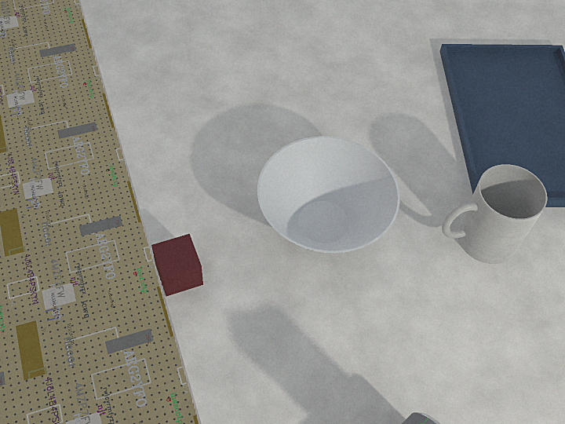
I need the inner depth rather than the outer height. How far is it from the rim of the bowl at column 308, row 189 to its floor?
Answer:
About 7 cm.
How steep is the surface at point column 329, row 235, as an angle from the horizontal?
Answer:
About 0°.
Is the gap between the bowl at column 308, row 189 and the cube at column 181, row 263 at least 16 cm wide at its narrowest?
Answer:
No.
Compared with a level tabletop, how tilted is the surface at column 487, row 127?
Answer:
About 0°.
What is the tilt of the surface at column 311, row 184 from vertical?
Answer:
About 40°.
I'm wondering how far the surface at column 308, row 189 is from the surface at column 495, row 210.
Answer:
About 25 cm.
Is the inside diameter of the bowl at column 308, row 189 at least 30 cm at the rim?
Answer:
No.
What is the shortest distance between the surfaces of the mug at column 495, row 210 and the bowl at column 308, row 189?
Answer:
About 6 cm.
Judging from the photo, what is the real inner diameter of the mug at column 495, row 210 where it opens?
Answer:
About 8 cm.
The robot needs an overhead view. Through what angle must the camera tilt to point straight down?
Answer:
About 34°.
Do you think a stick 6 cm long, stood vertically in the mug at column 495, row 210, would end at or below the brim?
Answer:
Yes.
